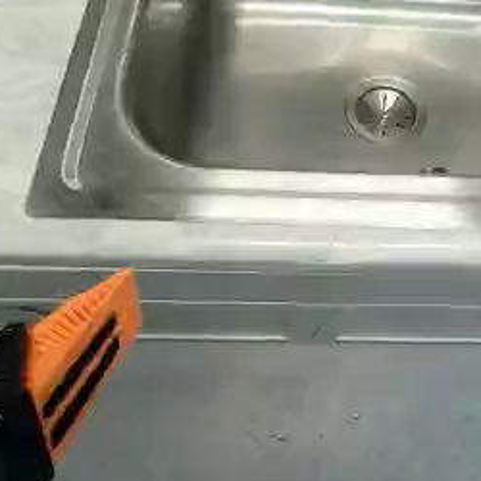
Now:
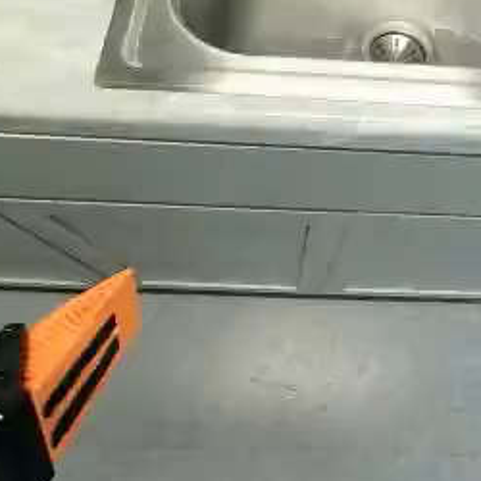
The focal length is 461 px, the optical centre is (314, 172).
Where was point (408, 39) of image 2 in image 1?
[398, 94]
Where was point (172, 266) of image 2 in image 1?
[150, 328]
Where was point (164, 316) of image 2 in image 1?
[148, 365]
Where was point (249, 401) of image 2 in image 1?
[237, 455]
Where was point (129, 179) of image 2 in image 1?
hidden
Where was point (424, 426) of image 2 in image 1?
[420, 478]
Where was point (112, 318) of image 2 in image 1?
on the gripper
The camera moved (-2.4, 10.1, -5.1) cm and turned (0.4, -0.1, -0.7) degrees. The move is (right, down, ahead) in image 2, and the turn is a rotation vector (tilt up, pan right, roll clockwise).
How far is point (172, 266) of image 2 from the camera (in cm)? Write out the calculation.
Match in image 1: (150, 328)
Lens distortion: small
With the camera's turn undone = (150, 328) rotated by (-0.4, 0.1, 0.7) degrees = (149, 329)
Shift in y = 329 − 266 = 63 px
Pixels from centre = 329 − 172 = 157 px
Depth = (focal length × move down − pixels from centre × move ahead) / shift = (461 × 10.1 − 157 × (-5.1)) / 63 = (4656.1 − (-800.7)) / 63 = 5456.8 / 63 = 86.6 cm
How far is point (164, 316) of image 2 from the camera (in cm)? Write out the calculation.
Match in image 1: (148, 365)
Lens distortion: small
With the camera's turn undone = (148, 365) rotated by (-0.4, 0.1, 0.7) degrees = (146, 367)
Shift in y = 367 − 316 = 51 px
Pixels from centre = 367 − 172 = 195 px
Depth = (focal length × move down − pixels from centre × move ahead) / shift = (461 × 10.1 − 195 × (-5.1)) / 51 = (4656.1 − (-994.5)) / 51 = 5650.6 / 51 = 110.8 cm
